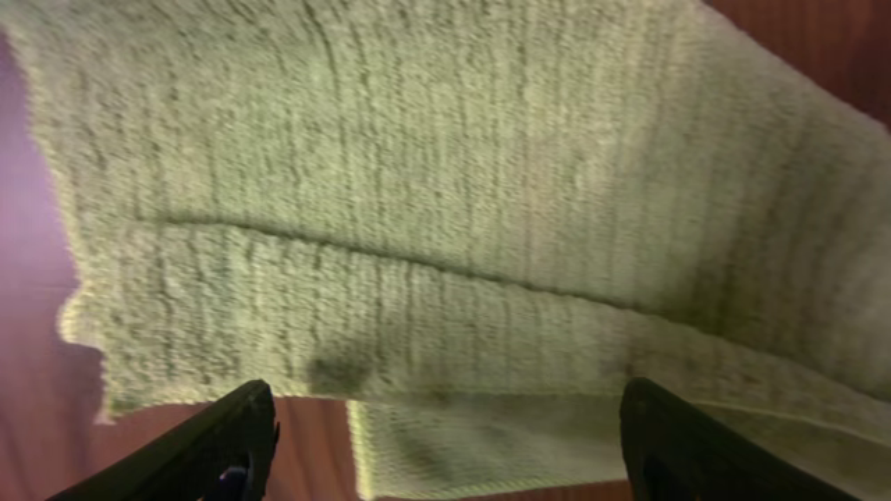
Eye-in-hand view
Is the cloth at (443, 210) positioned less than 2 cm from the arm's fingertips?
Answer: no
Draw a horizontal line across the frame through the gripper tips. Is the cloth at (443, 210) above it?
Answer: yes
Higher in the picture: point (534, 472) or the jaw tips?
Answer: the jaw tips
